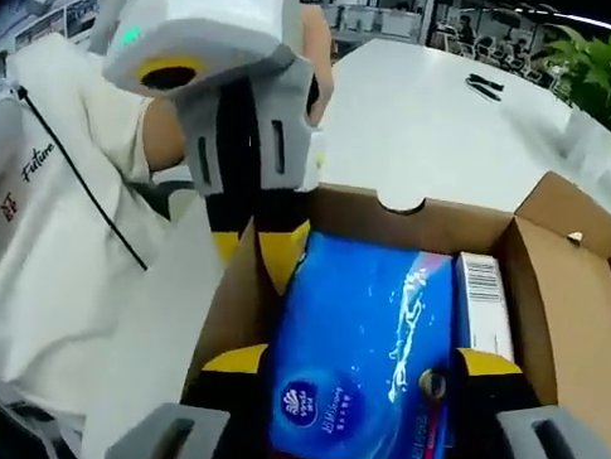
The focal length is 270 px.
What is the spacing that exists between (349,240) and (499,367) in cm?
11.5

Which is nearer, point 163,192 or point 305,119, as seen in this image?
point 305,119

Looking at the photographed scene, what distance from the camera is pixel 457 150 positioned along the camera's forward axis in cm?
35.0

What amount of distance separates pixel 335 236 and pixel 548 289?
0.134 m

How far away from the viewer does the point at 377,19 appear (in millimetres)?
1632

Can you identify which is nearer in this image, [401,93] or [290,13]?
[290,13]

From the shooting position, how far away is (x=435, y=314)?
12.9 cm

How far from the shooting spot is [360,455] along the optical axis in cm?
8.3

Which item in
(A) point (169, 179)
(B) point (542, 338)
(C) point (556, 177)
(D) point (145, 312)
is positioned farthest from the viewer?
(A) point (169, 179)

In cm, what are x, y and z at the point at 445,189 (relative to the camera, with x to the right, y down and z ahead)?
(16.7, -4.9, 28.7)

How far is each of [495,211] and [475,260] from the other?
0.111 feet

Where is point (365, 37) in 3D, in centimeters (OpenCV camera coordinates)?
(42.4, -160.8, 175.2)

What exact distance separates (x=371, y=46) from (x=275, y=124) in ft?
3.963

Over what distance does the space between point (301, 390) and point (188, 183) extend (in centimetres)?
45.6

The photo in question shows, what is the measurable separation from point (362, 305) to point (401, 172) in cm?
22.8

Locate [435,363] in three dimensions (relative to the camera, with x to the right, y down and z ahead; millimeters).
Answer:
(63, 68, 110)

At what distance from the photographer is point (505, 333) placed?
106mm

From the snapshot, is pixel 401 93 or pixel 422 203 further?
pixel 401 93

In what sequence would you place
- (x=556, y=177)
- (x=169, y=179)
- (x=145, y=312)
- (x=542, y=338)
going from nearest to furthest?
(x=542, y=338)
(x=556, y=177)
(x=145, y=312)
(x=169, y=179)

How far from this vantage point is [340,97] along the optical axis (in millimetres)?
483

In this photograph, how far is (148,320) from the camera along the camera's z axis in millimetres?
198

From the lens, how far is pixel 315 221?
16.6 centimetres

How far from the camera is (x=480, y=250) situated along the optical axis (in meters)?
0.149
